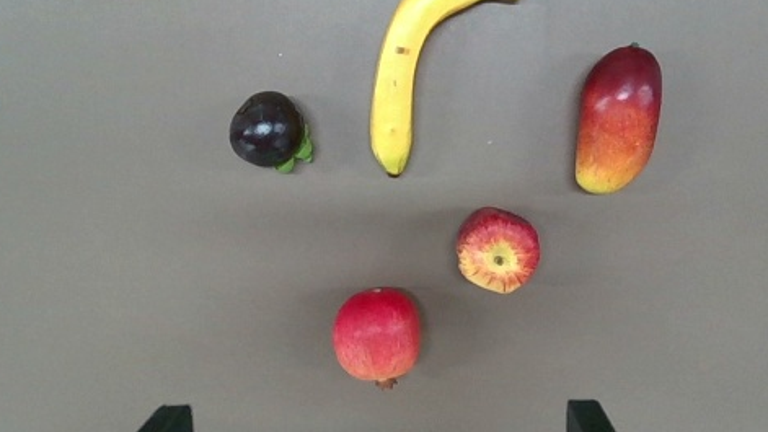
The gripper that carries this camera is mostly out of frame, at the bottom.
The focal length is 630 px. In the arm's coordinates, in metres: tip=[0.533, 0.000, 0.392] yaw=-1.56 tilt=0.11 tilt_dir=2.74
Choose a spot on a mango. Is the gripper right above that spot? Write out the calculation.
Mango: at (617, 118)
Where the gripper would land: (432, 163)
Error right in the image ~ 0.145 m
Error up in the image ~ 0.043 m
Image right, in the arm's axes = (cos(yaw), sin(yaw)) = (cos(-1.56), sin(-1.56)) = (0.011, -1.000)
Image up, in the arm's axes = (-sin(yaw), cos(yaw)) = (1.000, 0.011)
Move = error right * image right + error up * image up = 0.145 * (0.011, -1.000) + 0.043 * (1.000, 0.011) = (0.045, -0.145) m
New position = tip + move = (0.533, 0.000) + (0.045, -0.145) = (0.578, -0.145) m
Length of the move = sqrt(0.045**2 + (-0.145)**2) = 0.152 m
Lined up (within 0.02 m)? 0.152 >= 0.02, so no
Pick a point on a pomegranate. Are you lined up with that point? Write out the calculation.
Pomegranate: at (377, 335)
Where the gripper would land: (432, 163)
Error right in the image ~ -0.045 m
Error up in the image ~ -0.132 m
Image right, in the arm's axes = (cos(yaw), sin(yaw)) = (cos(-1.56), sin(-1.56)) = (0.011, -1.000)
Image up, in the arm's axes = (-sin(yaw), cos(yaw)) = (1.000, 0.011)
Move = error right * image right + error up * image up = -0.045 * (0.011, -1.000) + (-0.132) * (1.000, 0.011) = (-0.132, 0.044) m
New position = tip + move = (0.533, 0.000) + (-0.132, 0.044) = (0.401, 0.044) m
Length of the move = sqrt((-0.132)**2 + 0.044**2) = 0.139 m
Lined up (within 0.02 m)? 0.139 >= 0.02, so no
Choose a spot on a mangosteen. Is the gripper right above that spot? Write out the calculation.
Mangosteen: at (268, 129)
Where the gripper would land: (432, 163)
Error right in the image ~ -0.129 m
Error up in the image ~ 0.037 m
Image right, in the arm's axes = (cos(yaw), sin(yaw)) = (cos(-1.56), sin(-1.56)) = (0.011, -1.000)
Image up, in the arm's axes = (-sin(yaw), cos(yaw)) = (1.000, 0.011)
Move = error right * image right + error up * image up = -0.129 * (0.011, -1.000) + 0.037 * (1.000, 0.011) = (0.036, 0.129) m
New position = tip + move = (0.533, 0.000) + (0.036, 0.129) = (0.569, 0.129) m
Length of the move = sqrt(0.036**2 + 0.129**2) = 0.134 m
Lined up (within 0.02 m)? 0.134 >= 0.02, so no
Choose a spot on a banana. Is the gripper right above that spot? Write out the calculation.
Banana: at (411, 56)
Where the gripper would land: (432, 163)
Error right in the image ~ -0.015 m
Error up in the image ~ 0.093 m
Image right, in the arm's axes = (cos(yaw), sin(yaw)) = (cos(-1.56), sin(-1.56)) = (0.011, -1.000)
Image up, in the arm's axes = (-sin(yaw), cos(yaw)) = (1.000, 0.011)
Move = error right * image right + error up * image up = -0.015 * (0.011, -1.000) + 0.093 * (1.000, 0.011) = (0.093, 0.016) m
New position = tip + move = (0.533, 0.000) + (0.093, 0.016) = (0.626, 0.016) m
Length of the move = sqrt(0.093**2 + 0.016**2) = 0.094 m
Lined up (within 0.02 m)? 0.094 >= 0.02, so no
